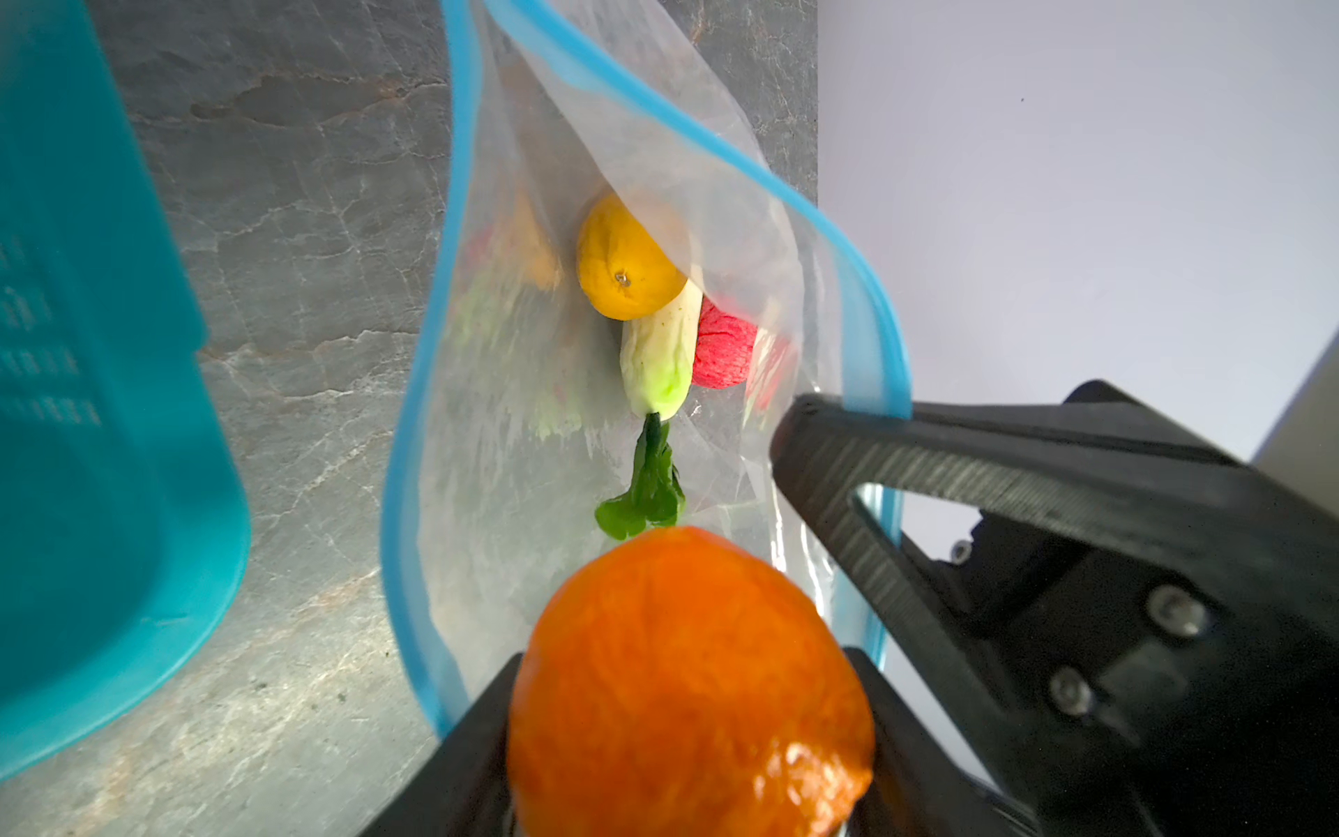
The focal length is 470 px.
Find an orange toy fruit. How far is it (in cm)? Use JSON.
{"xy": [694, 722], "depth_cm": 6.0}
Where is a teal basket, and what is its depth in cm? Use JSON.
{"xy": [123, 507], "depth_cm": 9.1}
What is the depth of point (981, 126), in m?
0.488
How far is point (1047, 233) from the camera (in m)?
0.476
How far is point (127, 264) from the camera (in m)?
0.087
